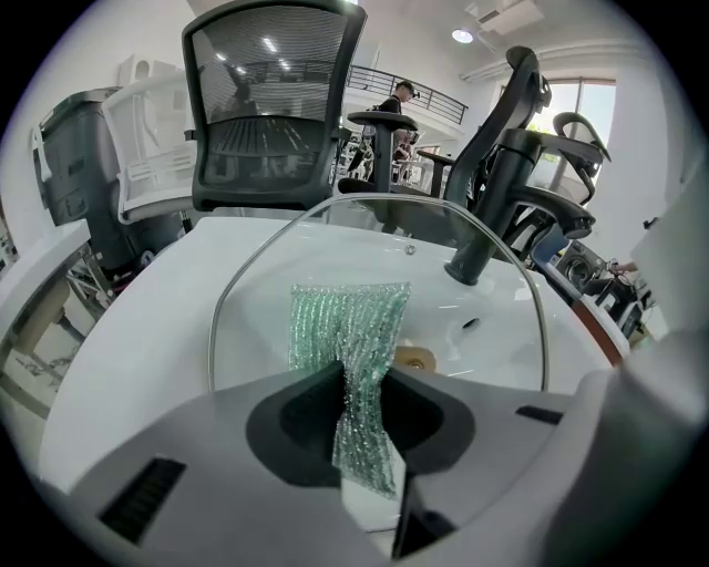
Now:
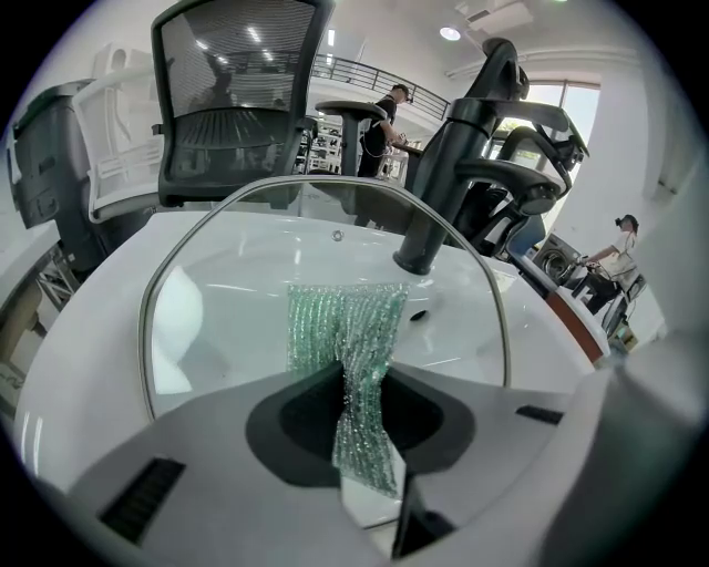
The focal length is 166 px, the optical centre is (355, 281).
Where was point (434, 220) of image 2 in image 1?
[487, 237]
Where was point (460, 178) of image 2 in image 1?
[509, 201]
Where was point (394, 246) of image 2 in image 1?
[443, 257]
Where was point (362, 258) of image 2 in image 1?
[420, 269]
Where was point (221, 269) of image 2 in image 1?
[296, 277]
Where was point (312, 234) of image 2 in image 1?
[373, 245]
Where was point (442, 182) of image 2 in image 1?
[494, 202]
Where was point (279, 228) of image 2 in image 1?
[342, 239]
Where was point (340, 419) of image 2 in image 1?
on the gripper
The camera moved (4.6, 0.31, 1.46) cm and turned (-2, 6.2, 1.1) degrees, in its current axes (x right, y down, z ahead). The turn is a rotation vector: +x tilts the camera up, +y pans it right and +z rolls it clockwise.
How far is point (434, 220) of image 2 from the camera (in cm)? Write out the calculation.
Same point in image 1: (487, 237)
Lens distortion: too large to triangulate
Estimated depth ~ 14.2 cm
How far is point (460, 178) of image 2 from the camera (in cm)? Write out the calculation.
Same point in image 1: (509, 201)
Lens distortion: too large to triangulate
Estimated depth ~ 11.7 cm
